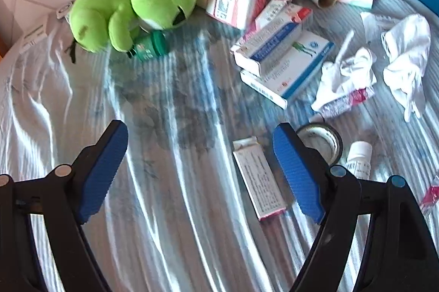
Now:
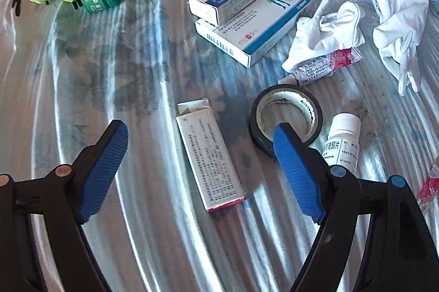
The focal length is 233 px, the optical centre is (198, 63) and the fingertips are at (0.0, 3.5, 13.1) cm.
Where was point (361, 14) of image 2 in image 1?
[373, 59]
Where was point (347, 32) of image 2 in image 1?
[362, 76]
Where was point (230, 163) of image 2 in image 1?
[275, 184]
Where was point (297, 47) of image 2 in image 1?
[323, 90]
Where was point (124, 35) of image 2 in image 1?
[178, 82]
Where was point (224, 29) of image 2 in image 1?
[264, 78]
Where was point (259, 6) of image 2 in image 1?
[291, 55]
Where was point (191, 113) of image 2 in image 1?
[244, 148]
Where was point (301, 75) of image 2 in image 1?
[326, 113]
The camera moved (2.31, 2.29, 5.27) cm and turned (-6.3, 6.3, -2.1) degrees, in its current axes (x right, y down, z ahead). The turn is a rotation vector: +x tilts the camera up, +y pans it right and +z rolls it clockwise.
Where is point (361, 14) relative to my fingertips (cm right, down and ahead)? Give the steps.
Match in image 1: (373, 59)
Lens distortion: too large to triangulate
Depth ≈ 16.3 cm
Right of the camera ≈ 14.3 cm
Down from the camera ≈ -4.2 cm
Offset = (right, down, depth) - fingertips = (14.3, -4.2, 16.3) - (0.0, 3.5, 13.1) = (14.3, -7.7, 3.2) cm
Would the fingertips close on that exact spot? no
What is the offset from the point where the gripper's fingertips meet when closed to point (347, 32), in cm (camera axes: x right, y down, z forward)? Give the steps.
Match in image 1: (362, 76)
Lens distortion: too large to triangulate
Depth ≈ 16.8 cm
Right of the camera ≈ 12.8 cm
Down from the camera ≈ -2.6 cm
Offset = (right, down, depth) - fingertips = (12.8, -2.6, 16.8) - (0.0, 3.5, 13.1) = (12.8, -6.1, 3.7) cm
Would the fingertips close on that exact spot? no
